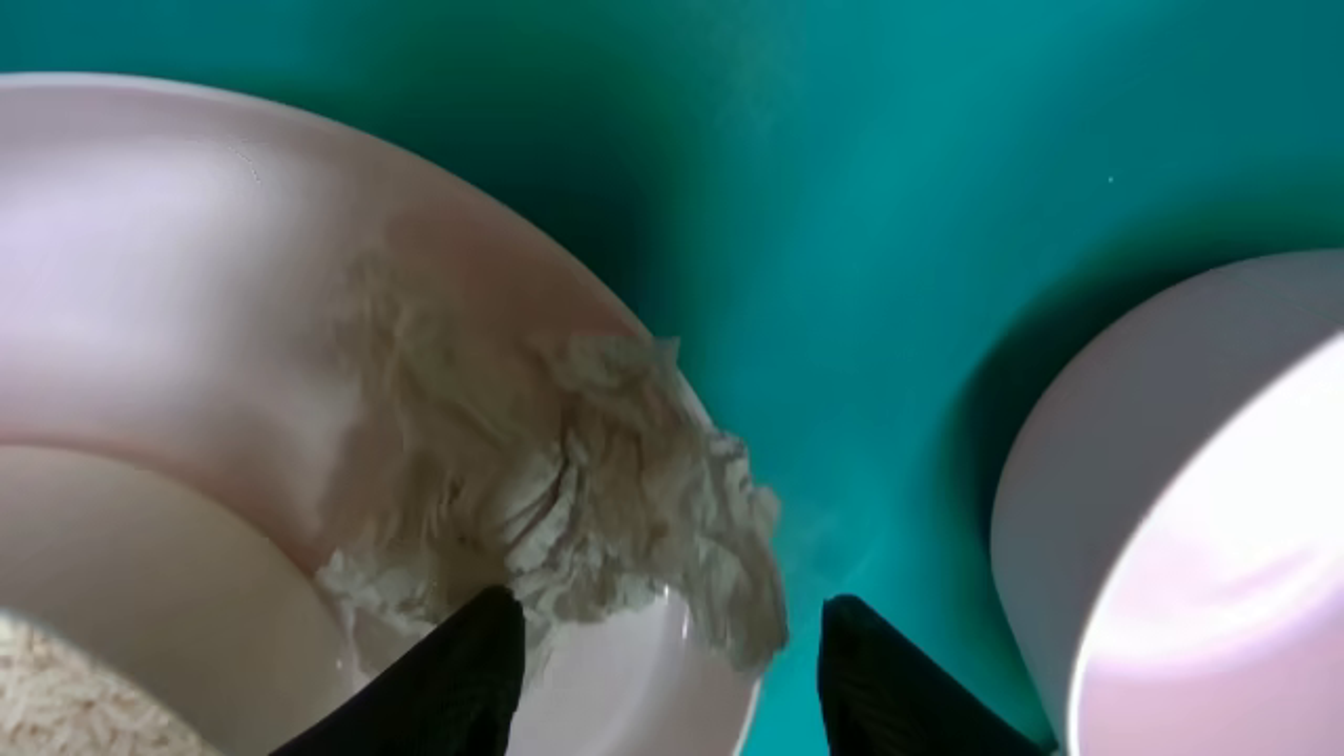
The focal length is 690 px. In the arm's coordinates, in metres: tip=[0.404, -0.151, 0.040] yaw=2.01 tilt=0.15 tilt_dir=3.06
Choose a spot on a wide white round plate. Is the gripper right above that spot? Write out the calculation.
Wide white round plate: at (190, 192)
Where the gripper would land: (652, 484)
Offset right in the picture ~ -0.069 m
Offset up in the picture ~ 0.056 m
Picture right, in the arm's axes = (cos(yaw), sin(yaw)) = (cos(2.01), sin(2.01)) = (-0.425, 0.905)
Picture up, in the arm's axes = (-sin(yaw), cos(yaw)) = (-0.905, -0.425)
Move = offset right * picture right + offset up * picture up = -0.069 * (-0.425, 0.905) + 0.056 * (-0.905, -0.425) = (-0.021, -0.086) m
Target = tip + move = (0.404, -0.151) + (-0.021, -0.086) = (0.383, -0.237) m
Distance to move = sqrt((-0.021)**2 + (-0.086)**2) = 0.089 m
Lined up (within 0.02 m)? 0.089 >= 0.02, so no
